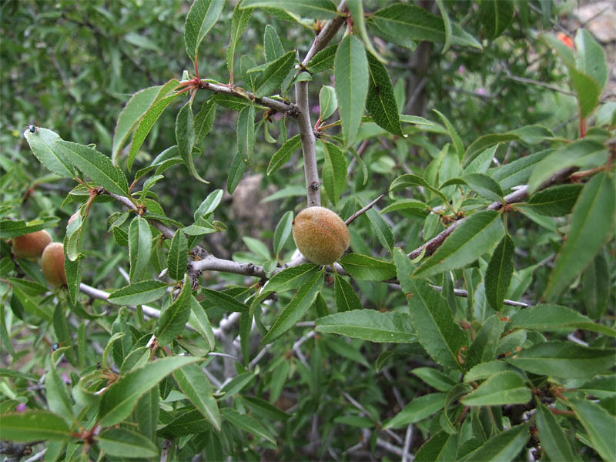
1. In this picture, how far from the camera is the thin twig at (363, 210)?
0.239 m.
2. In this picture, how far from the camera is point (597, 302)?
0.183 m.
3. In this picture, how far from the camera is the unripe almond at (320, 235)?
0.225 m.
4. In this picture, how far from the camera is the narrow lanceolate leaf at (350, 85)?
0.188 m.
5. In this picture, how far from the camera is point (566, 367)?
0.186 m.
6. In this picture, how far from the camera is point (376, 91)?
0.209 m.
